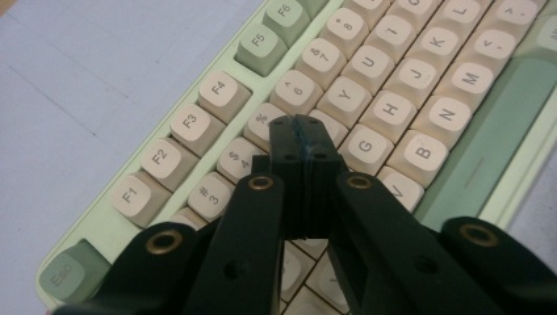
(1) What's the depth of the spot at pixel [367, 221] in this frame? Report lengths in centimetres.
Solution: 6.2 cm.
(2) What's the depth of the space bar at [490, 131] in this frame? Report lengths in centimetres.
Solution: 10.9 cm.
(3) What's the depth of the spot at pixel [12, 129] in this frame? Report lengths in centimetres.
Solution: 18.6 cm.
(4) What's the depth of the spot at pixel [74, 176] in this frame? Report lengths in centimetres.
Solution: 16.6 cm.
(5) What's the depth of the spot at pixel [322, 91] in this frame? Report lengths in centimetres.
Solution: 12.4 cm.
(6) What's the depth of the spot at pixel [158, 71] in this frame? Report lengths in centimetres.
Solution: 18.1 cm.
